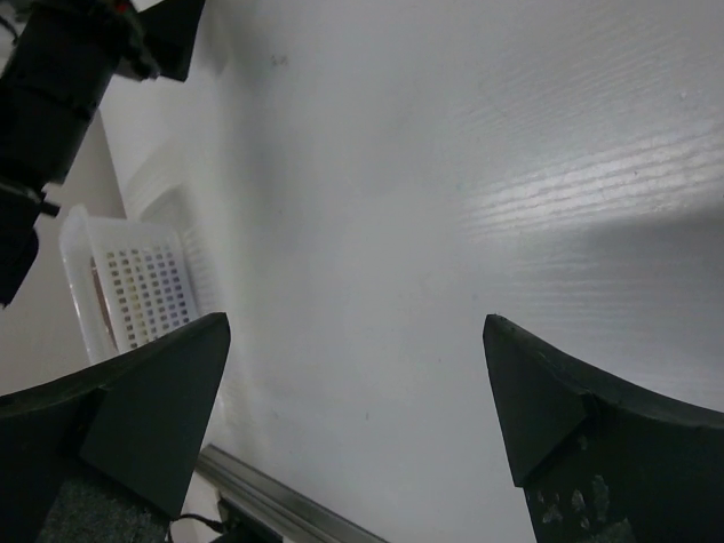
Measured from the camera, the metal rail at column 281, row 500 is 50.7cm away.
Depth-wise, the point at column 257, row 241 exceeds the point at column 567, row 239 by 22.3cm.
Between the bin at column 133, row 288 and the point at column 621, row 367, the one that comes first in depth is the point at column 621, row 367.
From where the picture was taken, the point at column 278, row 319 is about 41.8cm away.
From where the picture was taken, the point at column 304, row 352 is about 39.4cm away.
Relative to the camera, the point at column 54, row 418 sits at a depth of 7.0cm.
